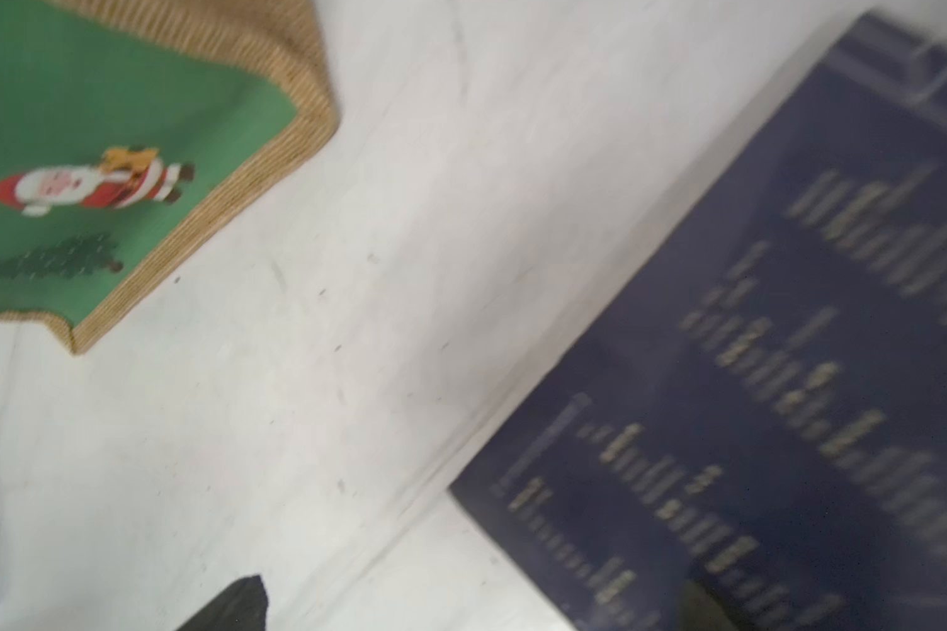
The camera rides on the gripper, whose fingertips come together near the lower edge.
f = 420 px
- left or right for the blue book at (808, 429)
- right
